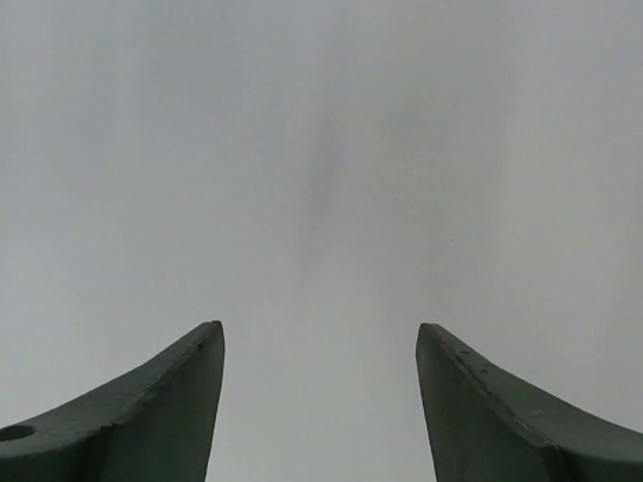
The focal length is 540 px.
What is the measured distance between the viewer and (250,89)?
1.238ft

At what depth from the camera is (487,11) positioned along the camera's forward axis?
1.201ft

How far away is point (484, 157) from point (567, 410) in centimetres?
30.0

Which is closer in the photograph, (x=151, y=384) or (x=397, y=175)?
(x=151, y=384)

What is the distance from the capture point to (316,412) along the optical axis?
38.2cm

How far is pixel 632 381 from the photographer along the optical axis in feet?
1.200

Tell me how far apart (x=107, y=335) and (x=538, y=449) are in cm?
37.2

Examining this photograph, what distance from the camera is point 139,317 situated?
0.388m

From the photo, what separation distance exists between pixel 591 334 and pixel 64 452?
1.220ft

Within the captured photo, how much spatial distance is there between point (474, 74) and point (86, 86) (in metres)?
0.265

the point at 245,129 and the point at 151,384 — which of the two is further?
the point at 245,129

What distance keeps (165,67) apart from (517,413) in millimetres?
359

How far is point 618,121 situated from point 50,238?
1.306 feet

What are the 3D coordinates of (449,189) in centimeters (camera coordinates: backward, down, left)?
(-36.9, -3.5, -8.5)

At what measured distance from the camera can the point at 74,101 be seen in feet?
1.266

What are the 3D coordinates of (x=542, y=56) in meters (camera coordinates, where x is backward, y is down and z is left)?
(-0.364, -0.121, -0.144)

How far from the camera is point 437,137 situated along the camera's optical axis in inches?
14.54

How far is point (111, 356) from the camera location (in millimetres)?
390

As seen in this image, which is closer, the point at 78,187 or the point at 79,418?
the point at 79,418

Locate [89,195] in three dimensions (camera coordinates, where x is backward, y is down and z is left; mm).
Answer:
(-387, -32, 165)

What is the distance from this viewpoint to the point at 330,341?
37.9 cm
